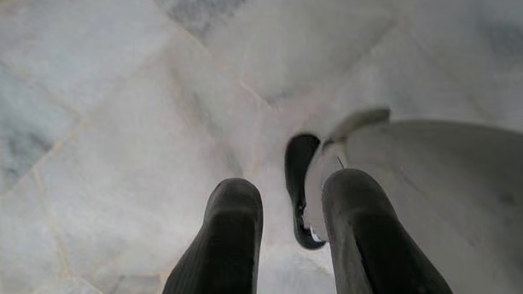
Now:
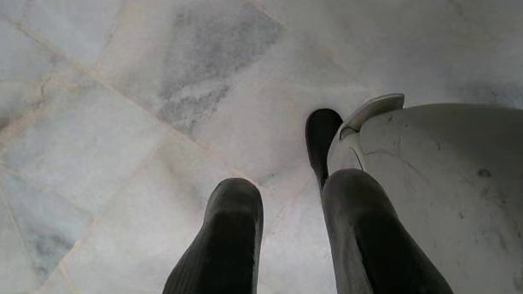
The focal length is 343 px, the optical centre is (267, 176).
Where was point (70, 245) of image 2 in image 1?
[48, 147]
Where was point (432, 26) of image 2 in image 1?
out of view
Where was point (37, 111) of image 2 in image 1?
out of view
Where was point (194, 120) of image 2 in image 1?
[208, 24]
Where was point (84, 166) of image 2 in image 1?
[79, 58]
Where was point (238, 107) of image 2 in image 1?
[257, 15]
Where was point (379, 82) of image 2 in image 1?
[407, 10]
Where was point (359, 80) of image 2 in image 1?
[387, 5]
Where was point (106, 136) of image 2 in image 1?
[109, 28]
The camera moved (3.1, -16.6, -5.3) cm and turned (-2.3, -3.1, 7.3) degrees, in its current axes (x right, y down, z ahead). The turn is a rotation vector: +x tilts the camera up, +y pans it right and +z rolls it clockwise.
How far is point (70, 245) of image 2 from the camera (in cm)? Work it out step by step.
Same point in image 1: (48, 147)
Lens distortion: small
Without the rotation = (48, 147) rotated by (2.3, 3.1, -7.3) degrees = (70, 160)
Shift in y = 160 - 245 = -85 px
Pixels from centre = 160 - 176 = -16 px
Depth = (focal length × move down - pixels from centre × move ahead) / shift = (343 × (-16.6) - (-16) × (-5.3)) / (-85) = (-5693.8 - 84.8) / (-85) = -5778.6 / (-85) = 68.0 cm
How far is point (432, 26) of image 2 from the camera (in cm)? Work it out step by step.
Same point in image 1: out of view, so can't triangulate
Depth by eye ≈ 57.7 cm
